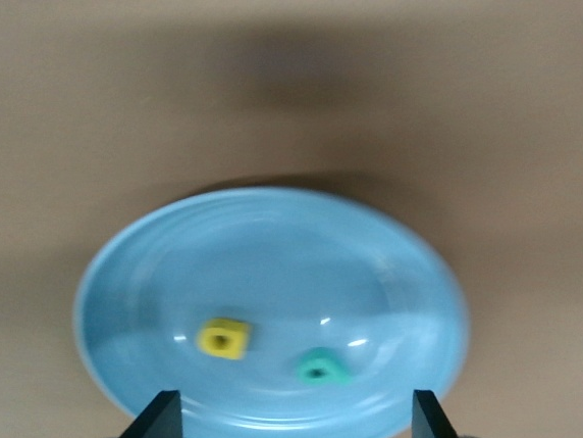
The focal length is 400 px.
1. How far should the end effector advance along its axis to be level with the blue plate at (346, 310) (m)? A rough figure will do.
0.06
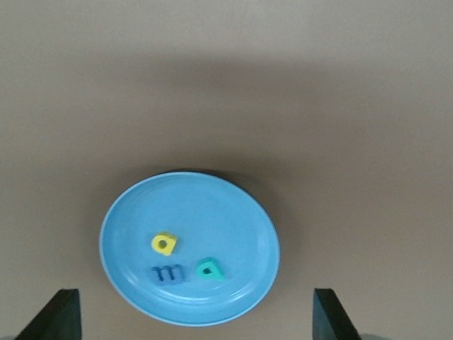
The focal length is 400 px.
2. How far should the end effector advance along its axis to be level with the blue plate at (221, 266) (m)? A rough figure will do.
0.28
